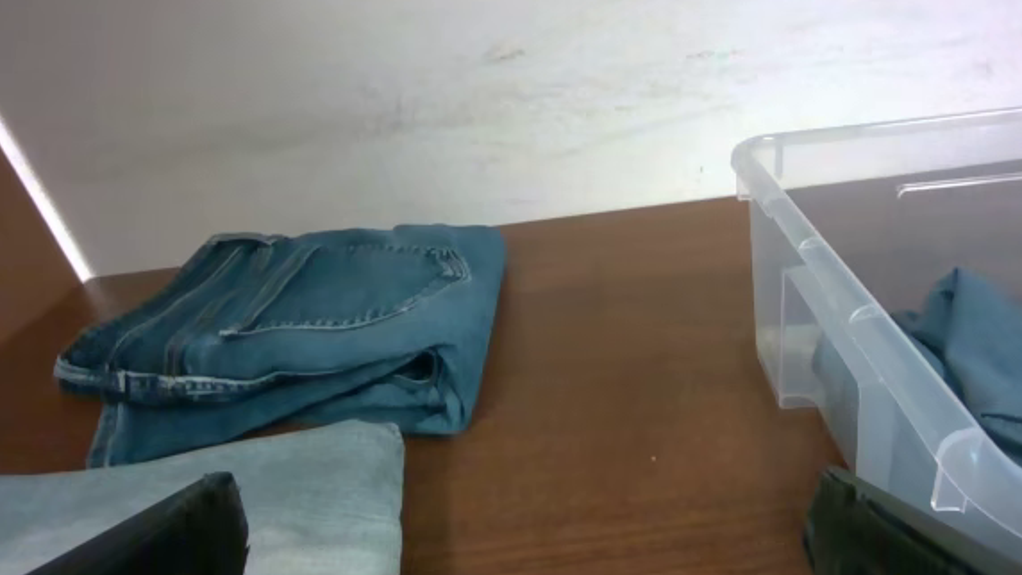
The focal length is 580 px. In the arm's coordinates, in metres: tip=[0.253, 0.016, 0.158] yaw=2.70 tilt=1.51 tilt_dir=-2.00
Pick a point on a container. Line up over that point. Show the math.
Container: at (851, 322)
Spot straight below the gripper: below the picture
Offset right in the picture ≈ 0.101 m
Offset up in the picture ≈ 0.097 m
Picture right, in the arm's axes = (cos(yaw), sin(yaw)) = (cos(2.70), sin(2.70)) = (-0.904, 0.427)
Picture up, in the arm's axes = (-sin(yaw), cos(yaw)) = (-0.427, -0.904)
Move = offset right · picture right + offset up · picture up = 0.101 · (-0.904, 0.427) + 0.097 · (-0.427, -0.904) = (-0.133, -0.045) m
Target = tip + move = (0.253, 0.016) + (-0.133, -0.045) = (0.120, -0.029) m
Length of the move = √((-0.133)² + (-0.045)²) = 0.140 m
Already lined up (within 0.02 m)? 0.140 ≥ 0.02, so no
